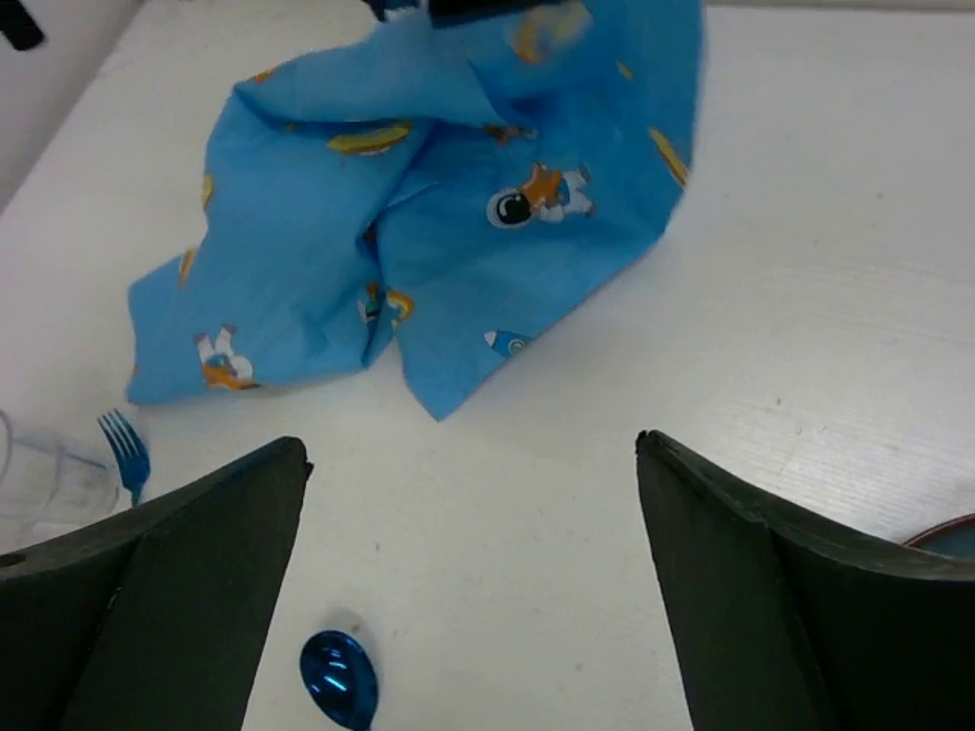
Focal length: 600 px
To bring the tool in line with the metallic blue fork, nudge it left.
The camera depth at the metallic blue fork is 42.4 cm.
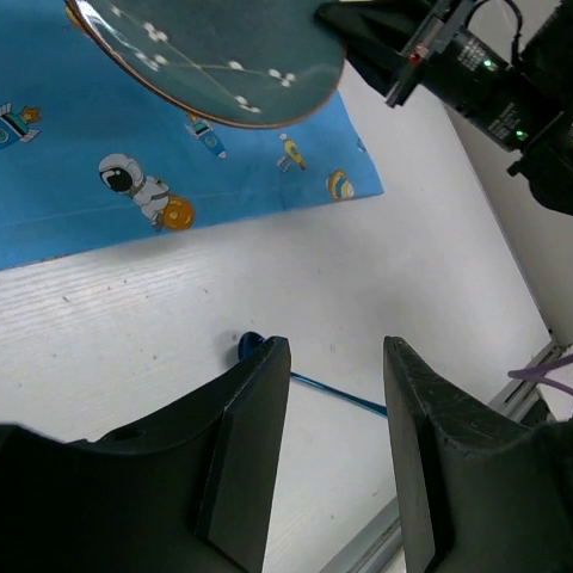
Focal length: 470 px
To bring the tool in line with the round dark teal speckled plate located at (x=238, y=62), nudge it left.
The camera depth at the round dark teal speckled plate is 32.7 cm.
